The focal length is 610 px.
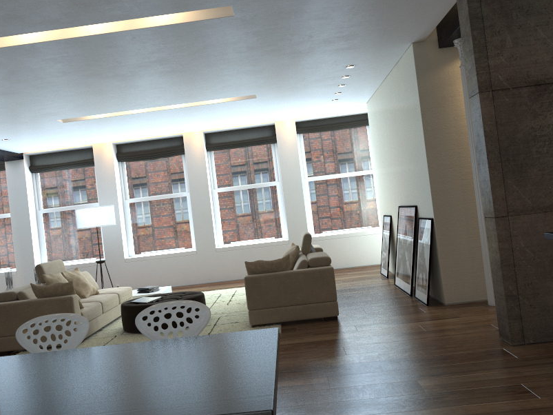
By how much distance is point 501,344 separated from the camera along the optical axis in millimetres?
5041

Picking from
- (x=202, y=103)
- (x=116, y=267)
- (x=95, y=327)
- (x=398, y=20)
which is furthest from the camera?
(x=116, y=267)

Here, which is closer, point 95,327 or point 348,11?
point 348,11

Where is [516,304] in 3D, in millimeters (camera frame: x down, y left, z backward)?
(765, -1901, -4940)

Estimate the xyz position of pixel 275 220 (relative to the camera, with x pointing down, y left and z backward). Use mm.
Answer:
(256, 16, -12356)

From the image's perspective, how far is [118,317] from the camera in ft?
28.5

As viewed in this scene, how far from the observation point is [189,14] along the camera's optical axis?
5.26m

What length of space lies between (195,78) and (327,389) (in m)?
4.42

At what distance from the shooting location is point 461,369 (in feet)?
14.6

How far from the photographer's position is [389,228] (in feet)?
32.4

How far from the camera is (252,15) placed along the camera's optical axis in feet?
17.4

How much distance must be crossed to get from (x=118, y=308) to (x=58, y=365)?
612 centimetres

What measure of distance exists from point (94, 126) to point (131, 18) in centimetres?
525

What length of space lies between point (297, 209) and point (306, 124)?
174 cm

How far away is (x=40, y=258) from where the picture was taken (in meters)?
12.4

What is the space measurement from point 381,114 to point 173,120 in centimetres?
344

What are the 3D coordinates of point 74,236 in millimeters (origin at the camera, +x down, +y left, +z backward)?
(603, 4171, -12430)

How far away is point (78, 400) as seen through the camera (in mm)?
2021

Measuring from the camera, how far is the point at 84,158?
1237 centimetres

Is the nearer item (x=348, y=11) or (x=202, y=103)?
(x=348, y=11)

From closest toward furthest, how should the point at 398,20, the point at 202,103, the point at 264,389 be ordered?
the point at 264,389 < the point at 398,20 < the point at 202,103

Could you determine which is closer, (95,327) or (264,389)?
(264,389)

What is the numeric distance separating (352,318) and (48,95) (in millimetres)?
4477
